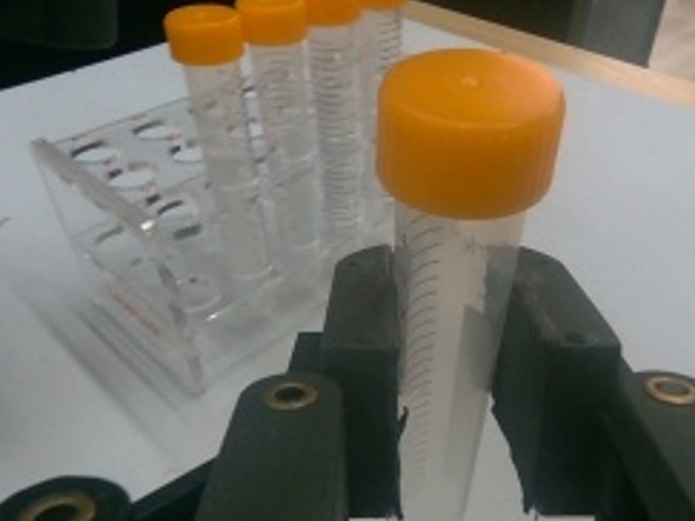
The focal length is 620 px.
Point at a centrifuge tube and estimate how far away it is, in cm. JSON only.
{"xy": [204, 32], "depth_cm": 16.9}
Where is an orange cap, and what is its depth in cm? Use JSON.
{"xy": [470, 98], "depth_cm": 5.9}
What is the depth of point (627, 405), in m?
0.071
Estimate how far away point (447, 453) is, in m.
0.099
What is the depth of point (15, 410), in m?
0.223
